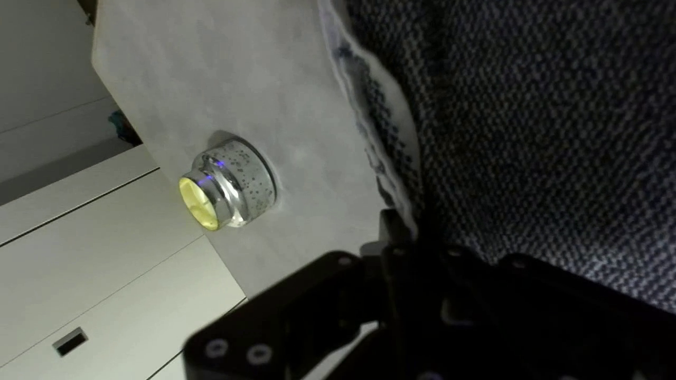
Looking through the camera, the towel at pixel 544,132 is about 0.15 m away.
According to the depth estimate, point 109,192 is 1.70 m from the camera.
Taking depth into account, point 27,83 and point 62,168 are 0.54 m apart.
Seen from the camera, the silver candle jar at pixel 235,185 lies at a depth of 0.35 m.
